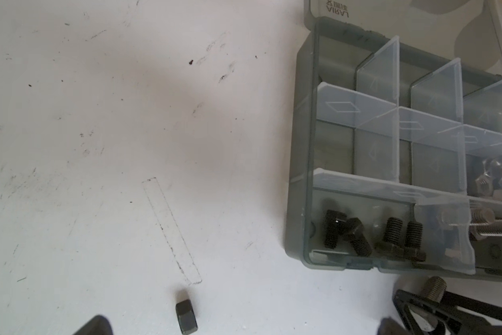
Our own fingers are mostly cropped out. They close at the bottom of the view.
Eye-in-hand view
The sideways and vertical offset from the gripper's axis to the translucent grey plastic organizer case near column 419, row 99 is 7.7 inches right and 1.2 inches up.
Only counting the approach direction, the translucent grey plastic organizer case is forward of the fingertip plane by 9.5 inches.
